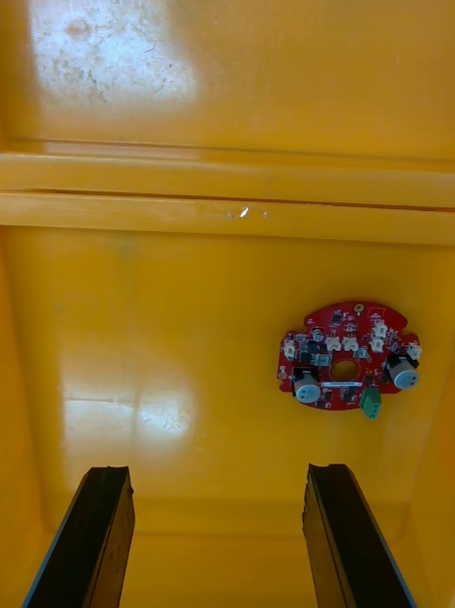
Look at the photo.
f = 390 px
Pixel [75, 184] nearer to the lens than pixel [273, 417]?
A: Yes
B: No
A
What's the depth to pixel [449, 327]?
A: 0.129 m
B: 0.264 m
B
does pixel [89, 275] exceed 0.14 m in distance from the camera
A: No
B: Yes
B
Pixel [304, 263] — depth?
A: 0.479 m
B: 0.246 m
B
Quick one: pixel [371, 391] or pixel [41, 59], which is farther out from the camera?
A: pixel [41, 59]
B: pixel [371, 391]
B
